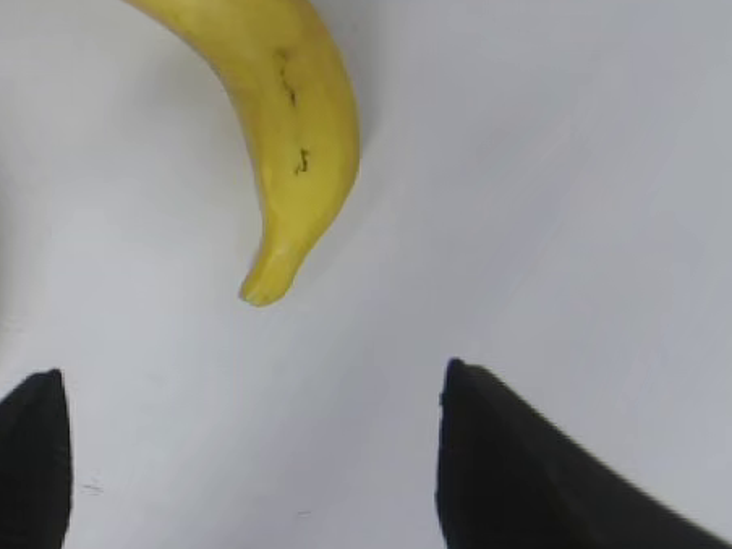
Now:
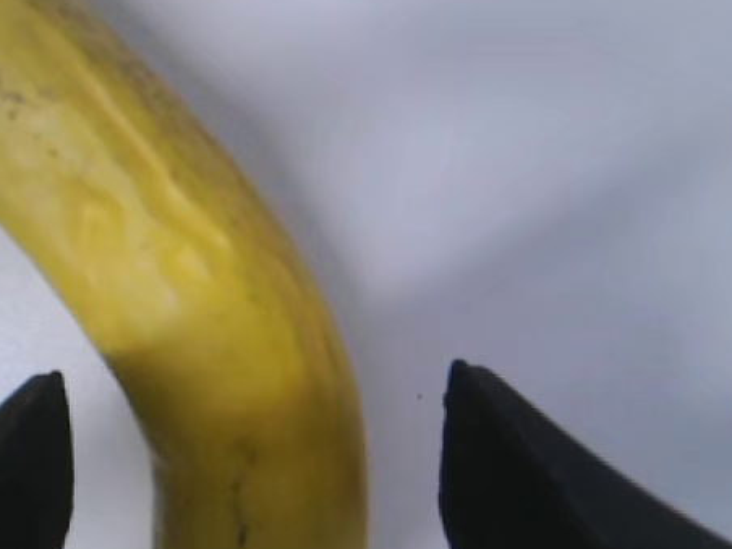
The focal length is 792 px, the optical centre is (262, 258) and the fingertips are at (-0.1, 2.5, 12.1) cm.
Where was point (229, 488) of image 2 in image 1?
[279, 74]
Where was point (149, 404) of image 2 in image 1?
[222, 52]
